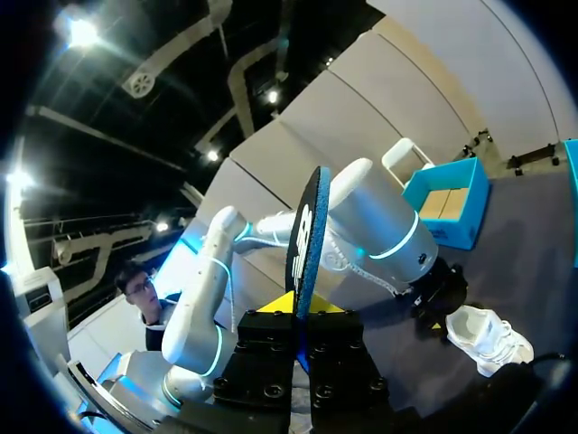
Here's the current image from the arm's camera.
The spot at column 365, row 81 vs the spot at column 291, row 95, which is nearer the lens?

The spot at column 365, row 81

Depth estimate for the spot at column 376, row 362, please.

45.0 cm

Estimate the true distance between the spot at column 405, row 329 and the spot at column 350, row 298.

36.3 cm

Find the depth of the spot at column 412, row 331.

43.5 cm

